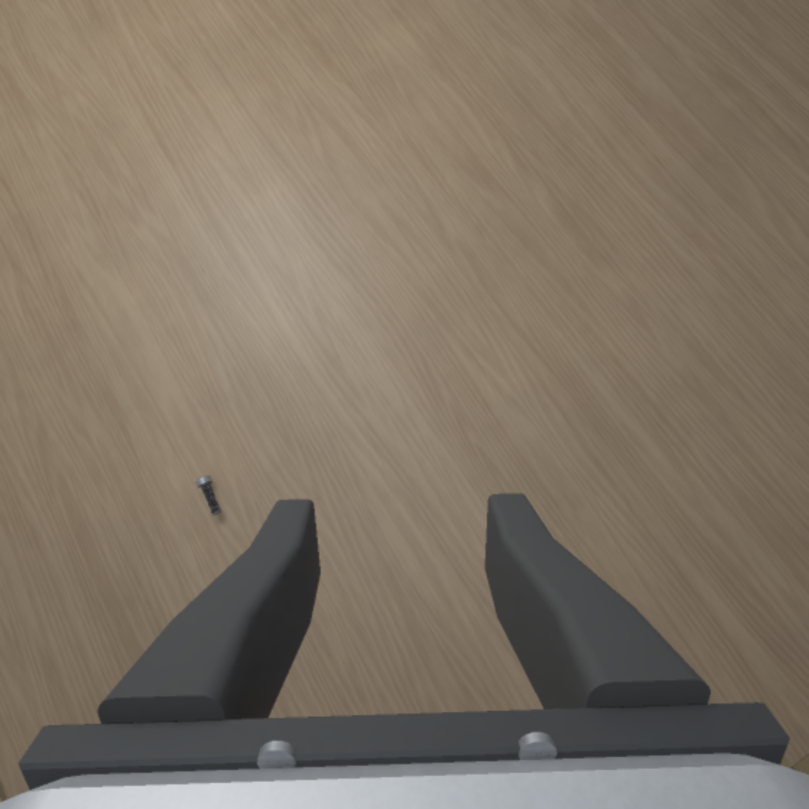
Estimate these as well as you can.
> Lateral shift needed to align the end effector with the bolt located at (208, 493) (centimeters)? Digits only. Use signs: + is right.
-11.5
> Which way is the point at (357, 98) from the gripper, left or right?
left
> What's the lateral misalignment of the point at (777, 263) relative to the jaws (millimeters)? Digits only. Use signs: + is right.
252
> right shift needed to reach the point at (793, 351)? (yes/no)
yes
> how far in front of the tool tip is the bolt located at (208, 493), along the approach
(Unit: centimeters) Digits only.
16.4
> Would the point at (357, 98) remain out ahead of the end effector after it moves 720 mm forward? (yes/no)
no
